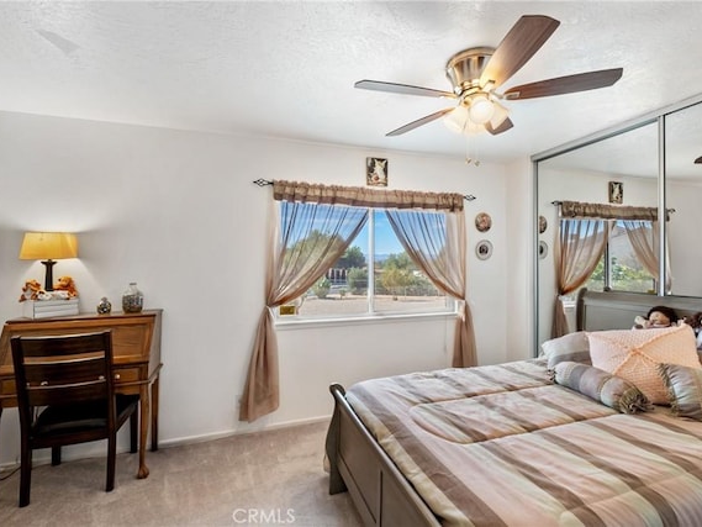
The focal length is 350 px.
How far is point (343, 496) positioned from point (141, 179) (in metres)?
2.76

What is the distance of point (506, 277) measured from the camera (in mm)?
3848

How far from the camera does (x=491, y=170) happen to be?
3806 mm

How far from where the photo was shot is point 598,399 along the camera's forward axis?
6.24 feet

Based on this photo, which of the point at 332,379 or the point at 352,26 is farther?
the point at 332,379

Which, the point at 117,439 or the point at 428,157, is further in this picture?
the point at 428,157

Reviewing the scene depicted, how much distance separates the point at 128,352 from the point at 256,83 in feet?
6.48

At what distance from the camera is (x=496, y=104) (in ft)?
5.59

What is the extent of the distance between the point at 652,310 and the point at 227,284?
333cm

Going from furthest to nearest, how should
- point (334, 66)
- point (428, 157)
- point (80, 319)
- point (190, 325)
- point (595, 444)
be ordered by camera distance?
point (428, 157) → point (190, 325) → point (80, 319) → point (334, 66) → point (595, 444)

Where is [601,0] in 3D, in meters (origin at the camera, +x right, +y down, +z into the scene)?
(1.05, -1.09, 1.40)

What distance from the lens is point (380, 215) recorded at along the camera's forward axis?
3.49 m

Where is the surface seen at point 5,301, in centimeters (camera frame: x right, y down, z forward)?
(-244, 27, 259)

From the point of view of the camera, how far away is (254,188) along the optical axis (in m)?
3.12

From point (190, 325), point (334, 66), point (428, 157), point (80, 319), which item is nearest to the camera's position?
point (334, 66)

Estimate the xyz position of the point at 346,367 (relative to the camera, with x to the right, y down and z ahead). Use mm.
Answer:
(-40, 994, 3341)

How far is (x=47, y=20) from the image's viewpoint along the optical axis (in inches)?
64.9

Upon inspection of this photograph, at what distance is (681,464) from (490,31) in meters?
1.99

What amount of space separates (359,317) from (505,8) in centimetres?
261

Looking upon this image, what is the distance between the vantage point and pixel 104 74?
2103mm

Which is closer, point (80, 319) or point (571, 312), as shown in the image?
point (80, 319)

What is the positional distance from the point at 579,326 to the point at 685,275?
37.3 inches

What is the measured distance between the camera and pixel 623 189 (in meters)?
2.75
